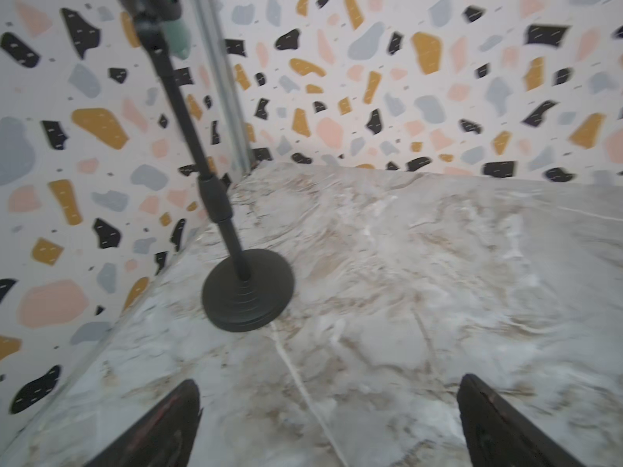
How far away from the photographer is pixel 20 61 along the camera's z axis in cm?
28.7

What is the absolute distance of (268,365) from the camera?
267 millimetres

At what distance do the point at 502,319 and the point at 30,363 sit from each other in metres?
0.520

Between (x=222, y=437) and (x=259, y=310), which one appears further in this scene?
(x=259, y=310)

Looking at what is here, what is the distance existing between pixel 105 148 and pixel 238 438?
14.28 inches

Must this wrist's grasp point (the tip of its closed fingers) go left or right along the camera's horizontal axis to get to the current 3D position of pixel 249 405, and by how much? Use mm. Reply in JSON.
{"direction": "left", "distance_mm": 63}

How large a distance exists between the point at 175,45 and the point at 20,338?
0.323 metres

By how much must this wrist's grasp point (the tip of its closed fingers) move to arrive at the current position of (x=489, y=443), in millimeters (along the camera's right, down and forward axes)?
(48, 3, -20)

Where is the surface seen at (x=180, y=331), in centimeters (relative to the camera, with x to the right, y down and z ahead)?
(-14.9, 10.6, 30.8)

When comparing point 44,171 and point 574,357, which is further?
point 44,171

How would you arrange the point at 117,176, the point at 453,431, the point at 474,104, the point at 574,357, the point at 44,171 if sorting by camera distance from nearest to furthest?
the point at 453,431, the point at 574,357, the point at 44,171, the point at 117,176, the point at 474,104

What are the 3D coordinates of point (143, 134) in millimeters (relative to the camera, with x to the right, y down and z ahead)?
(-246, -136, 410)

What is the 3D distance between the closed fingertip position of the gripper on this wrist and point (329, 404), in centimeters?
17.0

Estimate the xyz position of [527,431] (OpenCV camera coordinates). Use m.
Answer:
(0.056, 0.047, 0.062)

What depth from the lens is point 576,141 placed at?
0.429 metres

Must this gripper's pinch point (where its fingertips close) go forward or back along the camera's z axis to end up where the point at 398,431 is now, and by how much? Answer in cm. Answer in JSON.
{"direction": "forward", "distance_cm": 12.1}

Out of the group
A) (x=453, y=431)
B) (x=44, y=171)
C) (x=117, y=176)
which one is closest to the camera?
(x=453, y=431)

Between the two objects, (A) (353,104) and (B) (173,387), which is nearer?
(B) (173,387)

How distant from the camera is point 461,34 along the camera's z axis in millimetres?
400

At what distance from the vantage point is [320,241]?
396mm

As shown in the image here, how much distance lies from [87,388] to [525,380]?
428 mm

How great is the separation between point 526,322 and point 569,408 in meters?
0.080

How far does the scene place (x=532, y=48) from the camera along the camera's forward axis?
0.384m

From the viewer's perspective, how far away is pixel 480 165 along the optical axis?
49.8 centimetres

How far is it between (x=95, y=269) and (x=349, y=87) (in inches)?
18.68

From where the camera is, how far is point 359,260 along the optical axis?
1.180ft

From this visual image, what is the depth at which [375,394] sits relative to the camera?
0.235 meters
